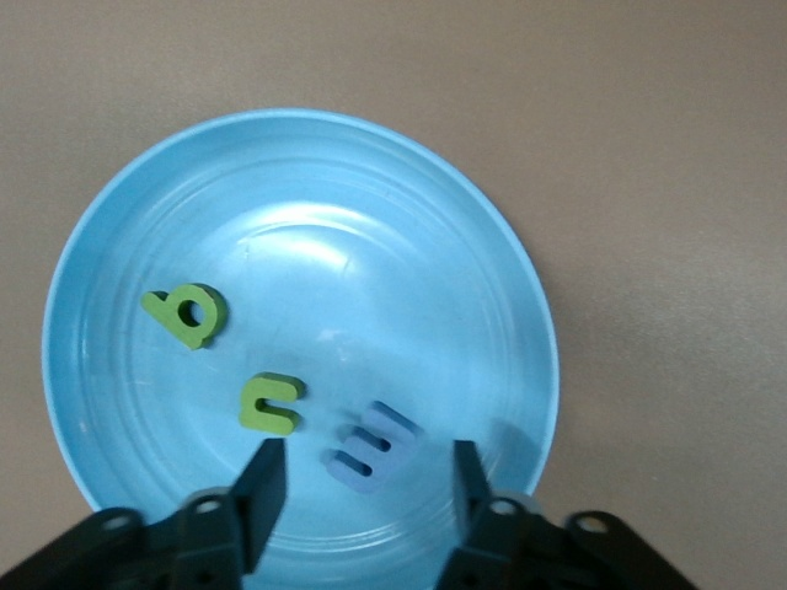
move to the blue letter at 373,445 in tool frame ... right: 0.000 meters, up: 0.001 meters, forward: 0.029 meters
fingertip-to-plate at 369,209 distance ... 0.098 meters
